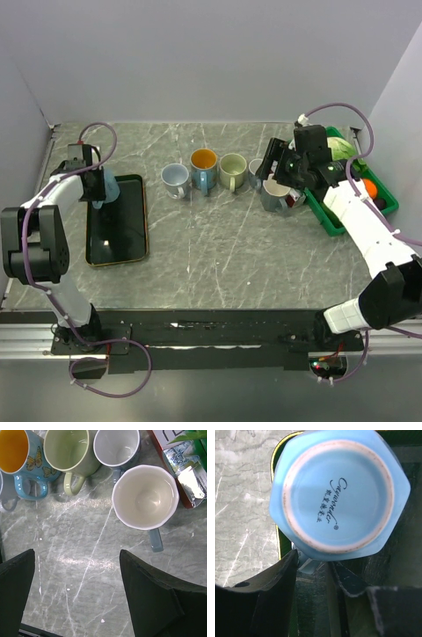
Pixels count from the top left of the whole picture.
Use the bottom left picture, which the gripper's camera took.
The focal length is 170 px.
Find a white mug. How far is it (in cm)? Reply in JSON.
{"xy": [145, 497], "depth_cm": 31.5}
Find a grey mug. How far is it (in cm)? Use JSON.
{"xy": [116, 445], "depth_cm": 30.5}
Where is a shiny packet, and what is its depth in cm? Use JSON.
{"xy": [189, 466], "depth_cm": 25.0}
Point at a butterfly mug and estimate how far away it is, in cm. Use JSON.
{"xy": [17, 451], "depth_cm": 32.6}
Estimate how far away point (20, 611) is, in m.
0.114
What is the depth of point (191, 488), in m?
0.251
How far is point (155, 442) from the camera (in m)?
0.287
